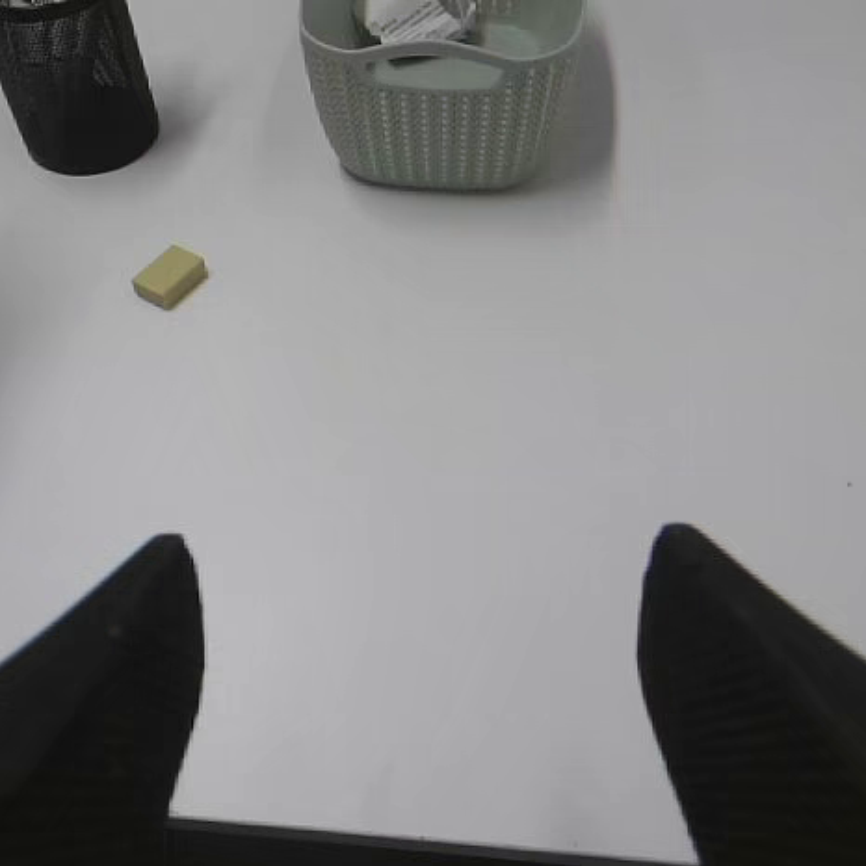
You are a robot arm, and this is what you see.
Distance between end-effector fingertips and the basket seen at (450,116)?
0.391 m

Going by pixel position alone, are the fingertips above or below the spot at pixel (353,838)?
above

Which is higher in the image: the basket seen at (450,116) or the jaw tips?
the basket seen at (450,116)

